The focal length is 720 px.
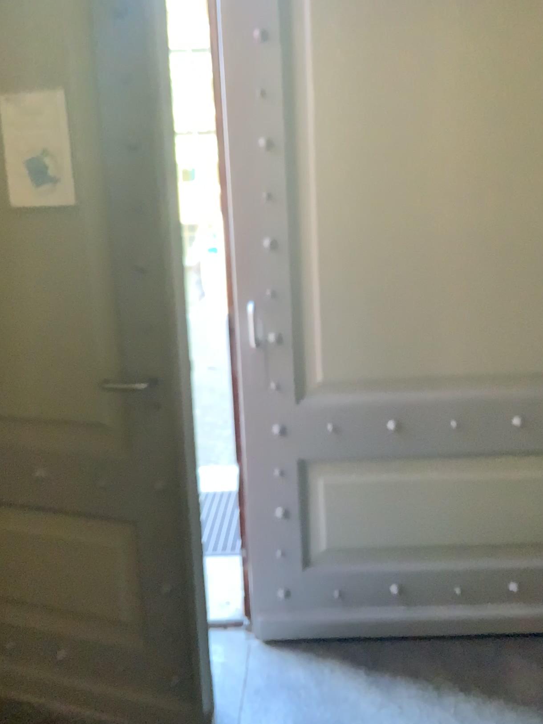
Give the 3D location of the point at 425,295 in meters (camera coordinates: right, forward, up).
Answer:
(0.49, 2.27, 0.21)

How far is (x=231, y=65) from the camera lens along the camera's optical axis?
2126 mm

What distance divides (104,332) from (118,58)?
2.29 feet

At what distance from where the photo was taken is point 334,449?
2.39m

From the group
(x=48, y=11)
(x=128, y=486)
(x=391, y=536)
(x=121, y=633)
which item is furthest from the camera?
(x=391, y=536)

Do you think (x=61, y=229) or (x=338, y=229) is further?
(x=338, y=229)

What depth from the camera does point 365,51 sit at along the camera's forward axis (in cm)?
211

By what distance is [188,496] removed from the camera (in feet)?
6.35

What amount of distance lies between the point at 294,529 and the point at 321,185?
1.14 m

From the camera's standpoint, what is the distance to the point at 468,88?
83.4 inches

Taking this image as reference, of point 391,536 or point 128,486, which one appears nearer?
point 128,486

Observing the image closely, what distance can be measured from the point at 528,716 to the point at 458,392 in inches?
37.8

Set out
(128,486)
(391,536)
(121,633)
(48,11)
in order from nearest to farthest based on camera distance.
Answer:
(48,11), (128,486), (121,633), (391,536)

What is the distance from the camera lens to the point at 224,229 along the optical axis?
2.23 meters

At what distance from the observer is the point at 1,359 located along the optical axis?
212cm

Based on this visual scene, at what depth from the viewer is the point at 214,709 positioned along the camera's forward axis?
2200mm

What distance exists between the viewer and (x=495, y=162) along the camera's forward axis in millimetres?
2164

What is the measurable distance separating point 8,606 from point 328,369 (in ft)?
4.14

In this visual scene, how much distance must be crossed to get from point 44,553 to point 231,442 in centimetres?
67

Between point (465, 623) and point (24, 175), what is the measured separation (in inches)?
78.4

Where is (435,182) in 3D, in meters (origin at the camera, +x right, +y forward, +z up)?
(0.50, 2.19, 0.55)

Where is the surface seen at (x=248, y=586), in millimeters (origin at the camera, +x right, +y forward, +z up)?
(-81, 2566, -788)

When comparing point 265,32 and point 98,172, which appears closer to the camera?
point 98,172
